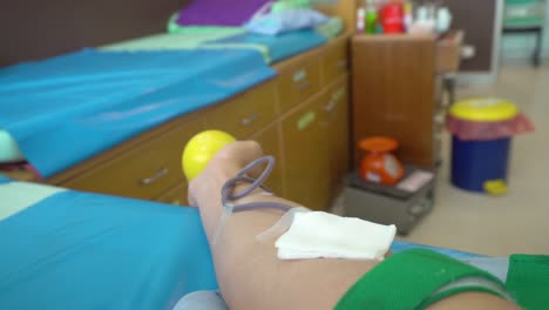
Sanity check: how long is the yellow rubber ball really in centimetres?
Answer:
6.2 cm
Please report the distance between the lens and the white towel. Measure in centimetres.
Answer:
58.6 cm
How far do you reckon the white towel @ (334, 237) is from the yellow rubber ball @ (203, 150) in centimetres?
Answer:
21.3 cm
